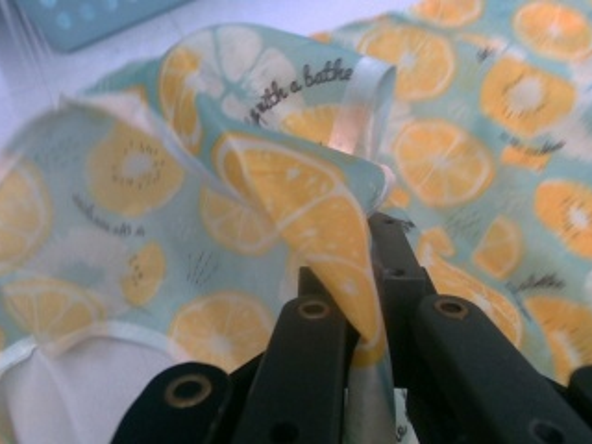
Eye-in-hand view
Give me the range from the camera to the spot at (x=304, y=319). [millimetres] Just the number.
71

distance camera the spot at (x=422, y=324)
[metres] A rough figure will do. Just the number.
0.07

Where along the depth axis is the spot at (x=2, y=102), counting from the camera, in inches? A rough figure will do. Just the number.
10

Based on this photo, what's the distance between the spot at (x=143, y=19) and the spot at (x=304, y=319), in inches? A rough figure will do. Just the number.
11

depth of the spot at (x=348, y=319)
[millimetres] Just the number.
75

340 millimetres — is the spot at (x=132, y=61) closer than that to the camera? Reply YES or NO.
YES

